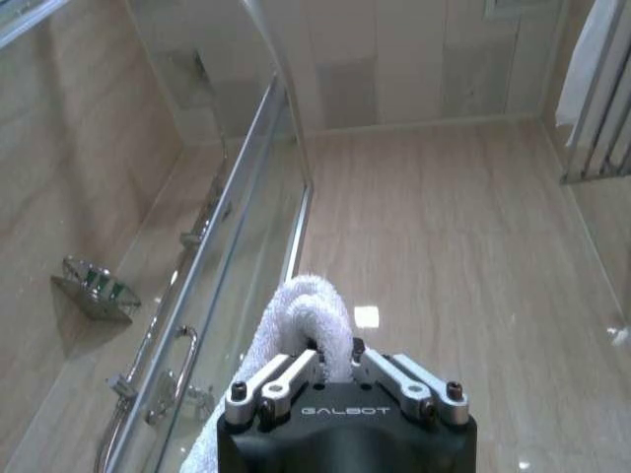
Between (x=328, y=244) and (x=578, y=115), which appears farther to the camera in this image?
(x=328, y=244)

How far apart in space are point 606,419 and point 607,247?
0.44 m

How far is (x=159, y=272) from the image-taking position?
4.689 feet

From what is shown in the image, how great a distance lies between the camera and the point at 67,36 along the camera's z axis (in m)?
1.26

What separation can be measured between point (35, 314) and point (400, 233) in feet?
4.55

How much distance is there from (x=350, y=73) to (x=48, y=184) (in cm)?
130.7

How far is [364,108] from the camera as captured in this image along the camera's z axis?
164.3 centimetres

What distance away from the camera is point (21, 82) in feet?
3.63

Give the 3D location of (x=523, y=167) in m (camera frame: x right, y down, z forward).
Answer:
(0.897, -0.250, 1.394)

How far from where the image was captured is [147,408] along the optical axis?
0.60 m

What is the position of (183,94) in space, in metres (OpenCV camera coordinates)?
(-0.619, -0.513, 1.464)

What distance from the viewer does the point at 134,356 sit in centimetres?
121.8

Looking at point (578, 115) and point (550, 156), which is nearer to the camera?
point (578, 115)

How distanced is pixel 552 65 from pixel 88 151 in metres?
2.03

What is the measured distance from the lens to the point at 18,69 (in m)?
1.10

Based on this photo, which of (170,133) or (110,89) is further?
(170,133)

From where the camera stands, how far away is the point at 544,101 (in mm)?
1482
